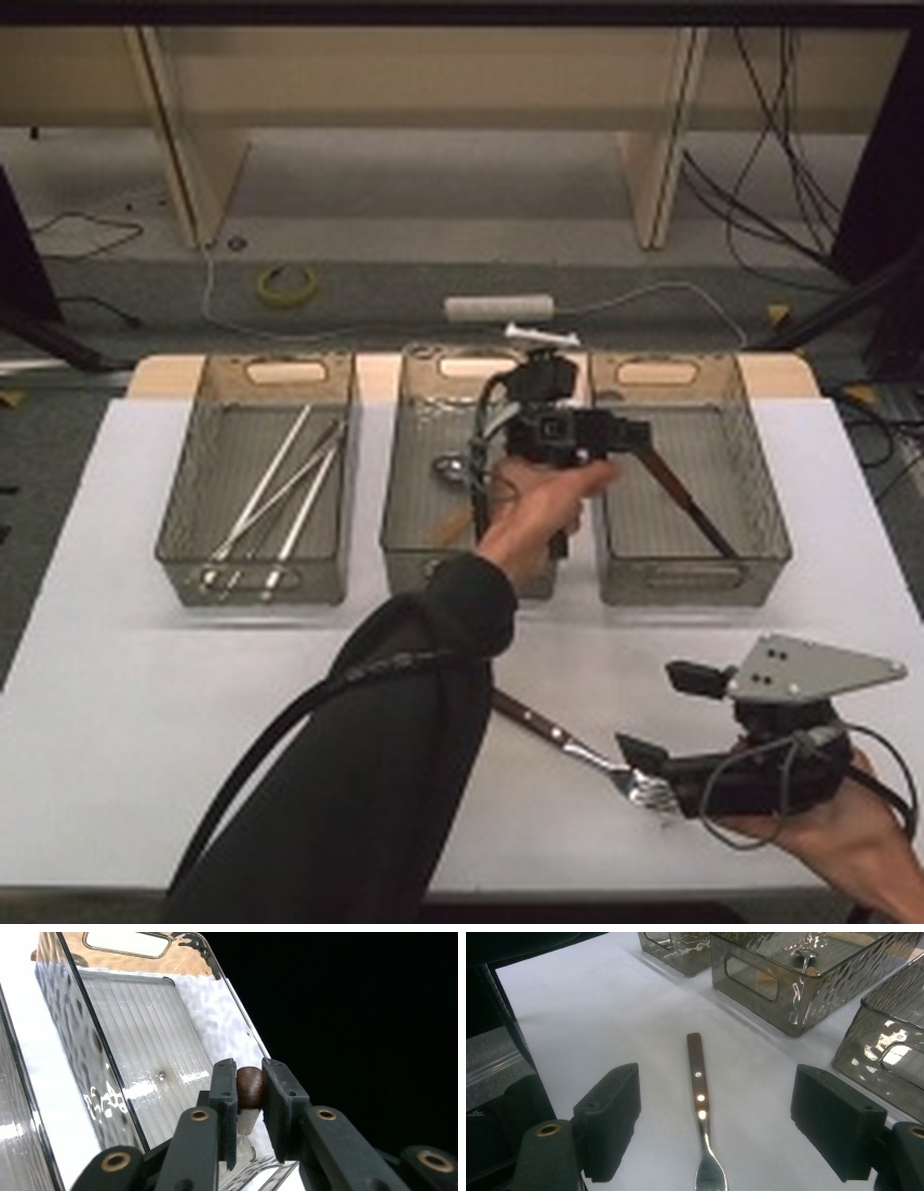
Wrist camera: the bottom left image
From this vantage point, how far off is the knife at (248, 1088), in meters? 0.10
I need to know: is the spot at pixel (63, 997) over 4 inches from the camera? Yes
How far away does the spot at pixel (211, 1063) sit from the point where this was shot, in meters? 0.29
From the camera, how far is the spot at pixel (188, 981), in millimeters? 297
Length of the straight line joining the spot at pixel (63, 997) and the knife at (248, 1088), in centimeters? 16
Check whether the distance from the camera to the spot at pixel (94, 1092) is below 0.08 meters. No
